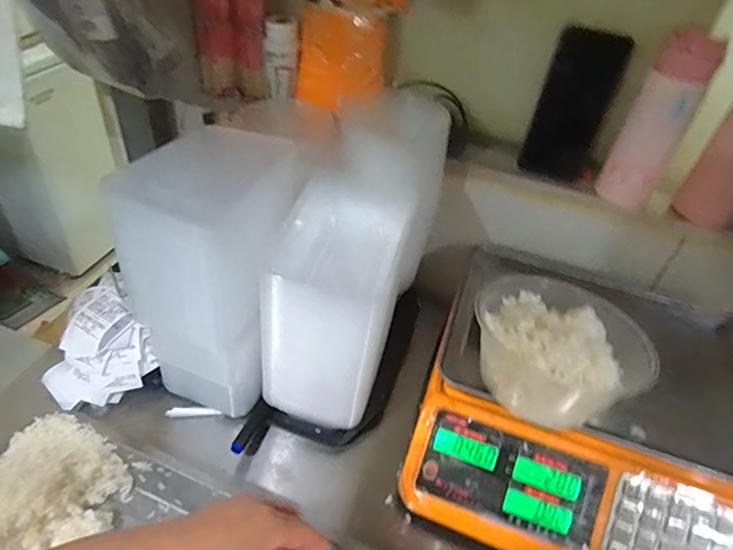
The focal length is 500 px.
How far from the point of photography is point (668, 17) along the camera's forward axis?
551 mm

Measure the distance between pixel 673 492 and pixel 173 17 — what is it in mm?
759

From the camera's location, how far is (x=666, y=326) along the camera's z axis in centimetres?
64.4

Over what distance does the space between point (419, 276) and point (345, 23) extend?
0.333m

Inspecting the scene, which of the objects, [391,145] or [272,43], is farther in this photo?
[272,43]

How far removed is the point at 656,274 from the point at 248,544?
57.6cm

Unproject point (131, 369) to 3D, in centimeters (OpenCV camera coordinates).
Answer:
(-27.2, 11.0, 58.2)

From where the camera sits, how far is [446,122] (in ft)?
1.774

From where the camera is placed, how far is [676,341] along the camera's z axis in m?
0.641

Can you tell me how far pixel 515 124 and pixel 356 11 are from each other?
247mm

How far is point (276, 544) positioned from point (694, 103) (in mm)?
565

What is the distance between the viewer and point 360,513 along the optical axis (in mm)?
565

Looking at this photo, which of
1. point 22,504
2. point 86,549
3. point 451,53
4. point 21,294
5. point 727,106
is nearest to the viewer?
point 86,549

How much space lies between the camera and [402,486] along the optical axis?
526 millimetres

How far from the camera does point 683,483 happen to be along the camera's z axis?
1.588 feet

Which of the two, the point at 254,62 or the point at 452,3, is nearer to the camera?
the point at 452,3

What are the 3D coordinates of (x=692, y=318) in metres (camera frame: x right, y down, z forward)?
(0.409, 0.054, 0.629)

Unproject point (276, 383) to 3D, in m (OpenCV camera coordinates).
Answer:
(-0.098, 0.118, 0.543)

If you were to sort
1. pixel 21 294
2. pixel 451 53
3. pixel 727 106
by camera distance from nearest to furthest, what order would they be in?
pixel 727 106 → pixel 451 53 → pixel 21 294

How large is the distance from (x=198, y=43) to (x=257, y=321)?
384 mm

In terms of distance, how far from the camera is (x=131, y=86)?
0.588 meters

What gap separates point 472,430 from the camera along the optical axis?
52.1cm

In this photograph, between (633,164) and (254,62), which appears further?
(254,62)
